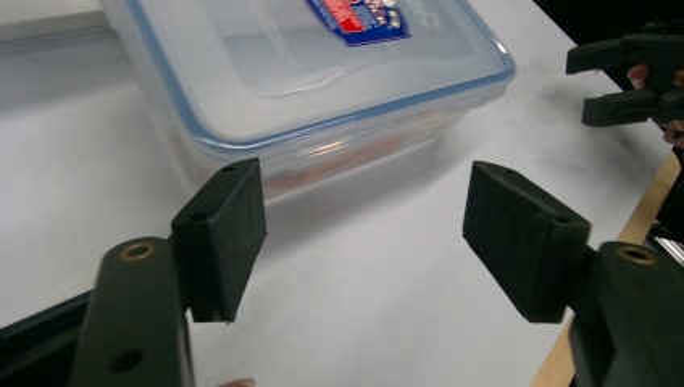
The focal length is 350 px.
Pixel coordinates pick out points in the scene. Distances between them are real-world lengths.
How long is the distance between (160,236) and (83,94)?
0.087m

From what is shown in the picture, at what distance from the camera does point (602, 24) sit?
0.474m

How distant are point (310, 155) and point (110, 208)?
9.4 cm

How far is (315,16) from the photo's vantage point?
6.30 inches

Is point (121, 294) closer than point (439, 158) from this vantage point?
Yes

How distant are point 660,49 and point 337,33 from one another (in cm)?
28.6

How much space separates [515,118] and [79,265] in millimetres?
320

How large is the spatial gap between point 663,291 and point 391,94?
0.395 feet

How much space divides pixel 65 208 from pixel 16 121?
0.050 metres

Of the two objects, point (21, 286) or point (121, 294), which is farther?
point (21, 286)

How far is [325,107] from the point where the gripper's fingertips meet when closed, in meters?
0.050

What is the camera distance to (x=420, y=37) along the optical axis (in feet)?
0.598

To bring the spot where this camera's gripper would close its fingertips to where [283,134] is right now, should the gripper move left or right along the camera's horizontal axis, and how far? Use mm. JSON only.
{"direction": "left", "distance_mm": 32}

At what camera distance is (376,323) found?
17.7cm

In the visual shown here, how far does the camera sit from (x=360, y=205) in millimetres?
205

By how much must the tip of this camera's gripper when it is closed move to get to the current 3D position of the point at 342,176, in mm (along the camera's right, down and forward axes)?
(-10, -12, 98)

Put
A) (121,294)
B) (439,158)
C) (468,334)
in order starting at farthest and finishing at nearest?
1. (439,158)
2. (468,334)
3. (121,294)

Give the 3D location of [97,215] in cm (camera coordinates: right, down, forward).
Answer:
(-10.8, 1.0, 15.4)

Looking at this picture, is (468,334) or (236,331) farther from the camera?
(468,334)

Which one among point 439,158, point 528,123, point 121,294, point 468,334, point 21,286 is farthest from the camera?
point 528,123

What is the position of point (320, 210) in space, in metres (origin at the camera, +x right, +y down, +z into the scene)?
(-0.012, 0.009, 0.194)

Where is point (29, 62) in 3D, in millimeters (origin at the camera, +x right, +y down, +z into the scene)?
(-155, -66, 173)

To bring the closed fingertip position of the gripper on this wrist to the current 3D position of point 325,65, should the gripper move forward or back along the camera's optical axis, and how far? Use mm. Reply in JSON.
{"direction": "forward", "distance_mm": 38}

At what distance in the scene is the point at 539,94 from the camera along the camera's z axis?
34.0 centimetres

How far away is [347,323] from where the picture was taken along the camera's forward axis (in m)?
0.171

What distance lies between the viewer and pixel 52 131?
163 millimetres

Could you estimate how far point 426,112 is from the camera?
0.172m
